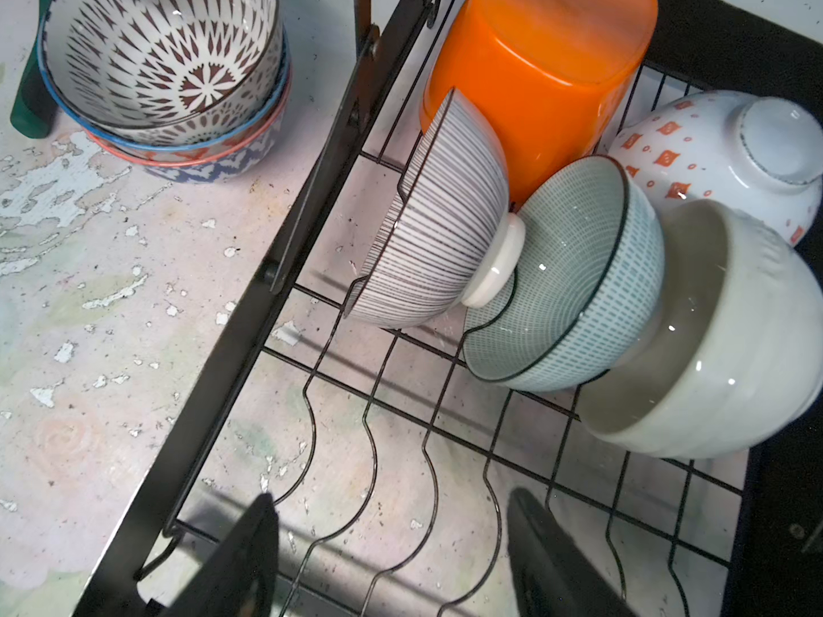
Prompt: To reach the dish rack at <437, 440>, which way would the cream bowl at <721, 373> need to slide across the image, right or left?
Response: left

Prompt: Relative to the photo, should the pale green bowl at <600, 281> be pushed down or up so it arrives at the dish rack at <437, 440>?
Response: down

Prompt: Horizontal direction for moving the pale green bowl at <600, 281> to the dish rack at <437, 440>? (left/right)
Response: left

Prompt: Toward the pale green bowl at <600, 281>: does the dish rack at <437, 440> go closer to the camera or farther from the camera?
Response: closer

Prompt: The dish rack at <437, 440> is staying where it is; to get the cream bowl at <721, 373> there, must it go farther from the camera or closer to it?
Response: farther

